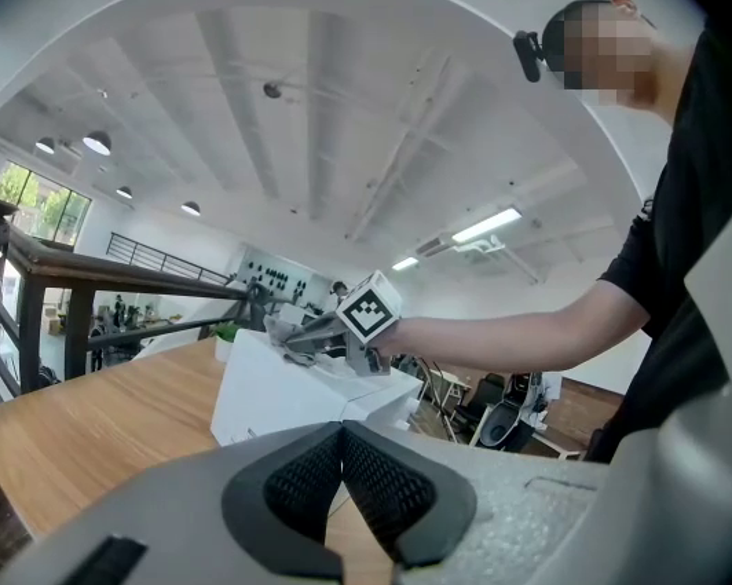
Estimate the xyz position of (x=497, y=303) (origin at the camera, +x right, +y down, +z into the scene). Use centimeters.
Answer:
(255.6, 16.8, 377.4)

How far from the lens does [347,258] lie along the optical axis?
20.284 ft

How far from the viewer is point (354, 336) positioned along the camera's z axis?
30.5 centimetres

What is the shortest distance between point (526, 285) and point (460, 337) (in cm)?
408.9

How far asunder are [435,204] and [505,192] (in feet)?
4.017

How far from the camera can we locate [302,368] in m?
0.289

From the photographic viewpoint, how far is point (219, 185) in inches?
187.83

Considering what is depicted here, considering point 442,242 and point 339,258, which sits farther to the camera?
point 339,258

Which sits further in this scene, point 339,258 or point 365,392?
point 339,258

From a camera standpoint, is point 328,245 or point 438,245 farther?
point 328,245

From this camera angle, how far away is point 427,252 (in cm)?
397.8

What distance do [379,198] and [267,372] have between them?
3.923 meters

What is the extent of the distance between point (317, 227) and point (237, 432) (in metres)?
6.236

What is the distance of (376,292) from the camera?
284 mm

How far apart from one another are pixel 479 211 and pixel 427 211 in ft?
3.269

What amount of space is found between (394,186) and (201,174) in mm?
5217

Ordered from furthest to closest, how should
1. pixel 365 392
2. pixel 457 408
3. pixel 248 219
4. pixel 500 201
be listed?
pixel 248 219 → pixel 457 408 → pixel 500 201 → pixel 365 392

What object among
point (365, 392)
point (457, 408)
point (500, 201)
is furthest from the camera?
point (457, 408)

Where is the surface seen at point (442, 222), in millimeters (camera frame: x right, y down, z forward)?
(1454, -1342, 3861)

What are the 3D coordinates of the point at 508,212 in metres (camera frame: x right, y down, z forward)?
(1.649, -0.944, 2.169)

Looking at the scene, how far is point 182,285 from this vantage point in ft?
2.364

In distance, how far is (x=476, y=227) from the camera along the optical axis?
269.7cm

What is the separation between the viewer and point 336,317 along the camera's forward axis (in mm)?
341
